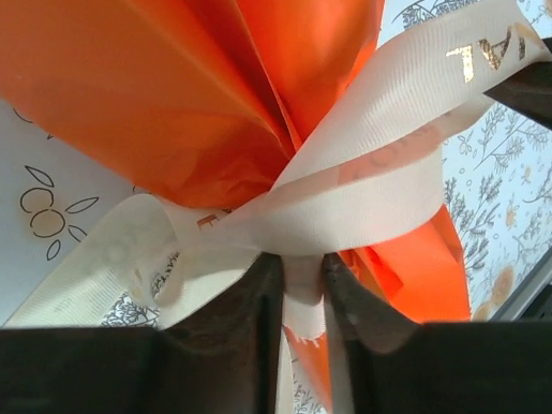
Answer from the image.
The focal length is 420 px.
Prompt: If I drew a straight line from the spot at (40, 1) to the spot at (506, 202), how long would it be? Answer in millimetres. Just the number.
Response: 341

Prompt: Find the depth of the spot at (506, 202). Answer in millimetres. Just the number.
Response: 334

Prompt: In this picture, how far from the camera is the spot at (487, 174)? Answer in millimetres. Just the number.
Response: 303

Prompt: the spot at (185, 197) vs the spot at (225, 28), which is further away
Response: spot at (185, 197)

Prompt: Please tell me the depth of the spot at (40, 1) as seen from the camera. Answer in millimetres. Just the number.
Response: 101

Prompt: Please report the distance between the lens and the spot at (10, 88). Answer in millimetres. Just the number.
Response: 118

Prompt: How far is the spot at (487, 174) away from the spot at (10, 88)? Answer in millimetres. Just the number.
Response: 295

